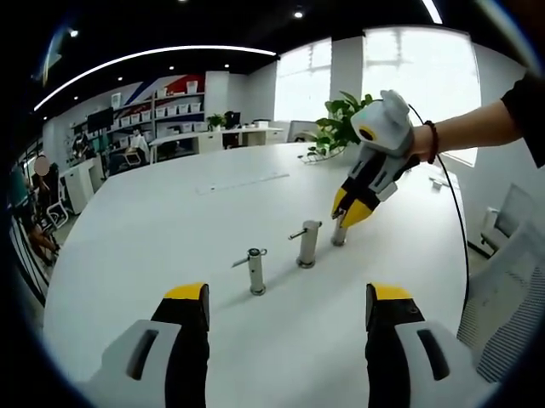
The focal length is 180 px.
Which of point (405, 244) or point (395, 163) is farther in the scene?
point (405, 244)

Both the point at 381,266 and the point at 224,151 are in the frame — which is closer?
the point at 381,266

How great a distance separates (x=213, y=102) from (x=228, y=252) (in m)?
5.455

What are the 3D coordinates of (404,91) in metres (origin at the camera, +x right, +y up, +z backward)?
(1.626, 1.569, -1.644)

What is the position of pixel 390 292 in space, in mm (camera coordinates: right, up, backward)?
(63, -50, -85)

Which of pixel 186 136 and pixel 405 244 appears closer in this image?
pixel 405 244

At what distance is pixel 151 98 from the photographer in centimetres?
324.4

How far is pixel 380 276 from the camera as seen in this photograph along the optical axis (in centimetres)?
21.8

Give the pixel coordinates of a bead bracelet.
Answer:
(433, 141)

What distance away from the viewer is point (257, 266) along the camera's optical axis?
17.3cm

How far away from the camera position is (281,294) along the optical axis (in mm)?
197

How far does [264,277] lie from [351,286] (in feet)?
0.371

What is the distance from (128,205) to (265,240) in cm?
41.6

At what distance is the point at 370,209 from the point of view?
0.228 metres

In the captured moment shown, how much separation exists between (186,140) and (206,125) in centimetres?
121.4

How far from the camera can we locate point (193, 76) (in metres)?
3.743

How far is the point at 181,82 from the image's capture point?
3629mm

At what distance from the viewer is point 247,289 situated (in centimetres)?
20.1
